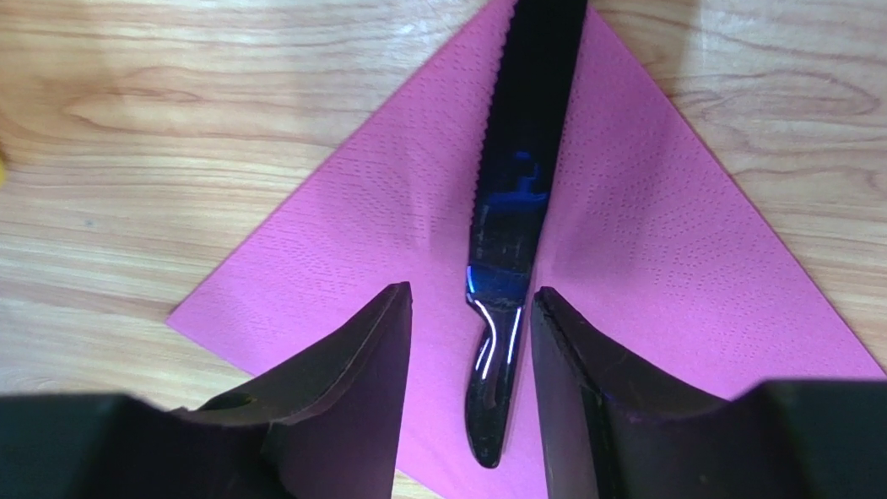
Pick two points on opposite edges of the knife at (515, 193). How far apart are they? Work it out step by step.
Physical size: about 1.8 cm
Edge pixels: (477, 186), (548, 199)
Size in the image = sqrt((548 - 477)^2 + (199 - 186)^2) = 72 px
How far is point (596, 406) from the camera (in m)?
0.07
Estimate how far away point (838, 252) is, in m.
0.13
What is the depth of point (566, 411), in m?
0.09
